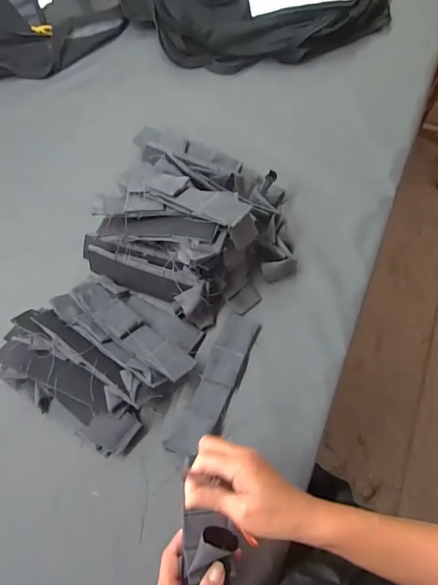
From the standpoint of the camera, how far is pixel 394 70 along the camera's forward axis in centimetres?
84.5

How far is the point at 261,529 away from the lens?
33.3 centimetres

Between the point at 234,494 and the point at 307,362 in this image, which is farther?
the point at 307,362

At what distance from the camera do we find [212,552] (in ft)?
1.18

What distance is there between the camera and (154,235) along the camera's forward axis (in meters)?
0.54

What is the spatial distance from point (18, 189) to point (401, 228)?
138.4 cm

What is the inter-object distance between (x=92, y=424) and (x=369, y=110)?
735mm

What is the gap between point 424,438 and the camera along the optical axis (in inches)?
48.90

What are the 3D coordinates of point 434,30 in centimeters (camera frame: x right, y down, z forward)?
(46.7, -56.5, 90.0)

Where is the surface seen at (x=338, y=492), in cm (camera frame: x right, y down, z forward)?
(16.8, 28.1, 56.6)

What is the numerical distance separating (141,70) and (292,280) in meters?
0.60

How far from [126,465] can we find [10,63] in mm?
845

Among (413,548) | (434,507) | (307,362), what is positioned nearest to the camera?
(413,548)

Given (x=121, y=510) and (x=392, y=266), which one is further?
(x=392, y=266)

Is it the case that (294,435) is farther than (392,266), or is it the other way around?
(392,266)

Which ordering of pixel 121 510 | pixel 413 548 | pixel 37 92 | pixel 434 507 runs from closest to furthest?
pixel 413 548, pixel 121 510, pixel 37 92, pixel 434 507

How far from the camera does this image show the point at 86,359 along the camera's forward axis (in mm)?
525

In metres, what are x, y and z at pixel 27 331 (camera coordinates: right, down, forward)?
(-0.266, 0.054, 0.577)

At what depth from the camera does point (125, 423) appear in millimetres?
509

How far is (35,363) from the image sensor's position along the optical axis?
0.54 metres

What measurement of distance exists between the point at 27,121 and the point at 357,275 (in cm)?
65.2

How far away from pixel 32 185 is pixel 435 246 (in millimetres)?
1431

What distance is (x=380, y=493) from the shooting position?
1.20m
